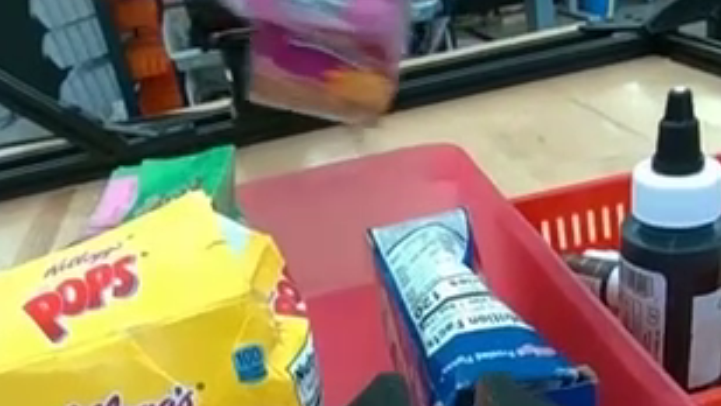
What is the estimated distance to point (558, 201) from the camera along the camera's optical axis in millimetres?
334

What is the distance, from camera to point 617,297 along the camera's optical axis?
10.92 inches

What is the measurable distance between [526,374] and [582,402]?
0.02 metres

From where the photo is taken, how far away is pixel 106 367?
0.431 ft

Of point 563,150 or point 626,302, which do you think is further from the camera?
point 563,150

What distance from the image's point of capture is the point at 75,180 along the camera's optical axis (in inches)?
25.47

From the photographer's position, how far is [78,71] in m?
2.59

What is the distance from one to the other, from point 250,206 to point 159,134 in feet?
0.98

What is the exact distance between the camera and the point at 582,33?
0.73 m

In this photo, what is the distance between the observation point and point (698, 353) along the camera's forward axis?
242 millimetres

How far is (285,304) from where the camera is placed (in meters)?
0.15

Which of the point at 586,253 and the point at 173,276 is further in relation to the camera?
the point at 586,253

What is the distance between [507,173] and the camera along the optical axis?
50.8 centimetres

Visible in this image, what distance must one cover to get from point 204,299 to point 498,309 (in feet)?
0.33

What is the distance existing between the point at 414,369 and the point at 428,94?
474 mm

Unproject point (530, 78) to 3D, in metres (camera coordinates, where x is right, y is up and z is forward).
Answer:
(0.152, 0.110, 0.683)

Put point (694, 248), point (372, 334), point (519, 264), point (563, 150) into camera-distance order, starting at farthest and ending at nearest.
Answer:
1. point (563, 150)
2. point (372, 334)
3. point (519, 264)
4. point (694, 248)

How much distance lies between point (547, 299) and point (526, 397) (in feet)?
0.59

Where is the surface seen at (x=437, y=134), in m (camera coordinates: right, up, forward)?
(0.061, 0.053, 0.599)

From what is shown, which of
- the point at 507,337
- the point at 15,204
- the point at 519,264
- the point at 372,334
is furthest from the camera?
the point at 15,204

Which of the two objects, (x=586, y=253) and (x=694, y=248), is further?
(x=586, y=253)

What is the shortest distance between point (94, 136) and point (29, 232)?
0.11 meters

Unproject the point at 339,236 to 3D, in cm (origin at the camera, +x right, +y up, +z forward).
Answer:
(-1.1, -1.8, 39.5)
